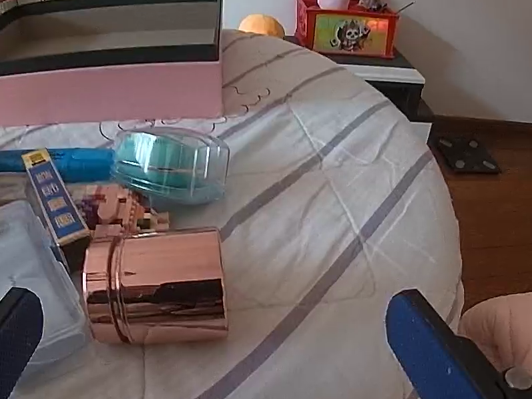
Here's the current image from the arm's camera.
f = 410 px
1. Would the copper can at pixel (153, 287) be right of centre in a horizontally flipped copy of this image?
Yes
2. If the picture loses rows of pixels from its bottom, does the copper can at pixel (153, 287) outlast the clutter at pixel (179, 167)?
No
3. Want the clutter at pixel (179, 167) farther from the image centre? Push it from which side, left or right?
Right
